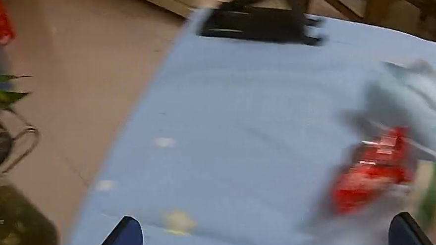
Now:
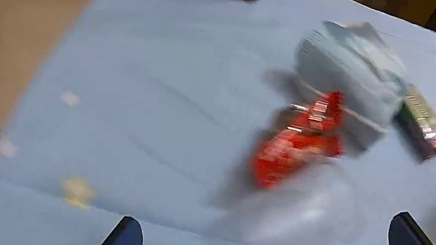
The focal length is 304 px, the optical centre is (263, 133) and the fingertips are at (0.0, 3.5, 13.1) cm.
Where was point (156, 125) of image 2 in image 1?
[244, 164]
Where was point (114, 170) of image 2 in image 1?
[211, 203]
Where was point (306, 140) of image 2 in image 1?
[378, 171]
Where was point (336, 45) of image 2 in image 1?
[397, 85]
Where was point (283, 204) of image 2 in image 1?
[359, 227]
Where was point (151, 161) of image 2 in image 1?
[243, 195]
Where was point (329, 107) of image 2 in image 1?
[397, 141]
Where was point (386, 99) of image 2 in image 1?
out of view
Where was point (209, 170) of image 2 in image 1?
[293, 200]
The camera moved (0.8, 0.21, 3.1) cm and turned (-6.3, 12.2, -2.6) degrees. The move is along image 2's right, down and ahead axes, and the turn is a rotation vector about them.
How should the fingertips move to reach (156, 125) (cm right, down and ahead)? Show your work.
Match in image 1: (244, 164)
Lens distortion: too large to triangulate
Depth by eye ~ 18.9 cm
Right of the camera ~ -7.0 cm
Down from the camera ~ -0.5 cm
From the fingertips = (right, down, depth) - fingertips = (-7.0, -0.5, 18.9) - (0.0, 3.5, 13.1) = (-7.0, -4.0, 5.8) cm
Would the fingertips close on that exact spot? no
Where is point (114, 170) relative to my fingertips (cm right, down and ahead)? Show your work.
Match in image 1: (211, 203)
Lens distortion: too large to triangulate
Depth by eye ~ 16.4 cm
Right of the camera ~ -8.8 cm
Down from the camera ~ 2.2 cm
From the fingertips = (right, down, depth) - fingertips = (-8.8, 2.2, 16.4) - (0.0, 3.5, 13.1) = (-8.8, -1.3, 3.3) cm
Would the fingertips close on that exact spot? no
